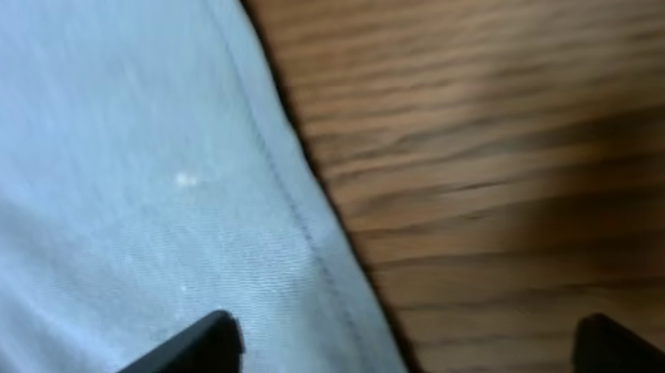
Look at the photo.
<question>Would moving the gripper 2.4cm in its pointing direction leave it still before the cloth at 134,216?</question>
<answer>Yes</answer>
<question>Does the ray from the fingers go within 3cm of the cloth at 134,216?</question>
<answer>No</answer>
